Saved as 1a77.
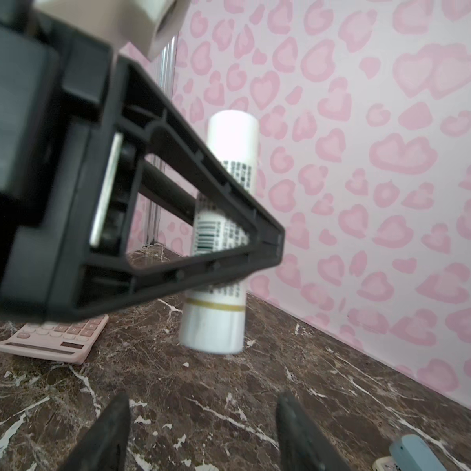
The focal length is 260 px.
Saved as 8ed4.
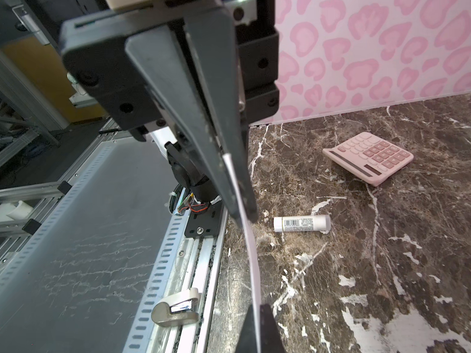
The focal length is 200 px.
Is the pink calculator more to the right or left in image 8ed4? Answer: right
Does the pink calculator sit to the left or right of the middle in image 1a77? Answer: left
